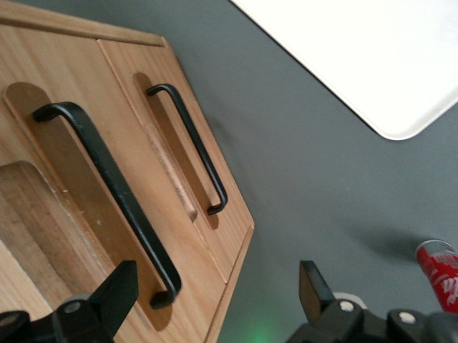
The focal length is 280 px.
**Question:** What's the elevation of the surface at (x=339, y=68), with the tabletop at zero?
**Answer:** Its height is 0.000 m.

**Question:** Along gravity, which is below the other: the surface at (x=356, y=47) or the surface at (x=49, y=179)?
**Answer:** The surface at (x=356, y=47) is lower.

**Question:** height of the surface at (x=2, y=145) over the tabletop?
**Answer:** Its height is 0.314 m.

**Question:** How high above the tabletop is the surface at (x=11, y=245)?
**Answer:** Its height is 0.340 m.

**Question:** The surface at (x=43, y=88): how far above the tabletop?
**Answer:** It's 0.264 m up.

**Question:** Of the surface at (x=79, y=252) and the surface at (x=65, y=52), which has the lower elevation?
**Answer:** The surface at (x=65, y=52) is lower.

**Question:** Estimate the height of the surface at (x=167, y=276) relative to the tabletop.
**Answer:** Its height is 0.286 m.

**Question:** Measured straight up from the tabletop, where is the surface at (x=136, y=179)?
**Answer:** It's 0.224 m up.

